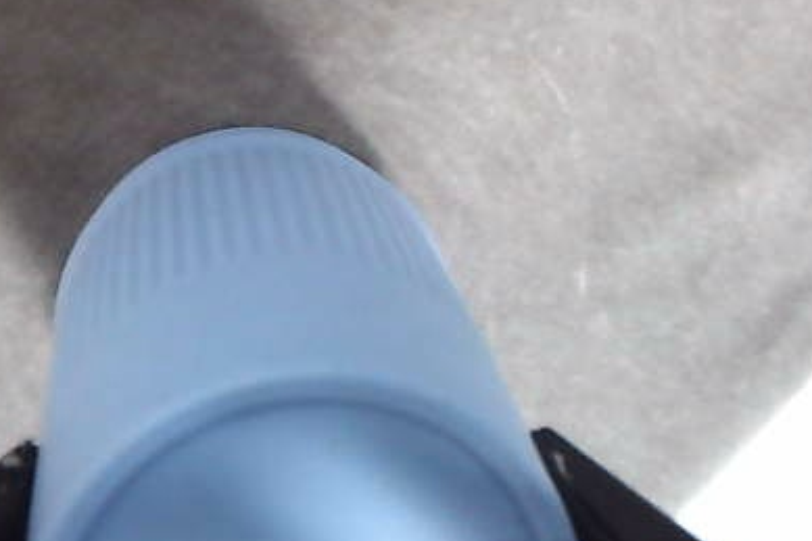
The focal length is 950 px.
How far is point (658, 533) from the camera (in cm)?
9.4
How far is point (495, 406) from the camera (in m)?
0.183
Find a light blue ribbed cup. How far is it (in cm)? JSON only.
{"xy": [299, 535], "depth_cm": 9.2}
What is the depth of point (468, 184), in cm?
22.1
